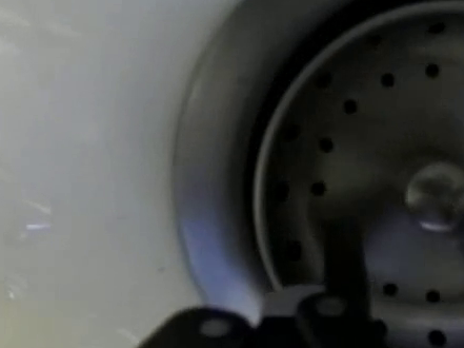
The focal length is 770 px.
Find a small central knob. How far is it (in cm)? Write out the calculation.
Location: (441, 195)
Opposite edges: (419, 169), (460, 221)
Size in pixels = sqrt((460 - 419)^2 + (221 - 169)^2) = 66 px
True size: about 1.4 cm
Depth = focal length * true size / size in pixels = 770 * 1.4 / 66 = 16.3 cm
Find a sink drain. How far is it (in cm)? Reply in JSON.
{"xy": [216, 149], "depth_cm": 15.4}
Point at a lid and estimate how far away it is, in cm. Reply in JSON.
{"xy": [427, 118], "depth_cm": 15.2}
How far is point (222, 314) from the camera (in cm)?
12.1
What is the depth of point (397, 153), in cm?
15.5
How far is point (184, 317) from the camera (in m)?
0.120
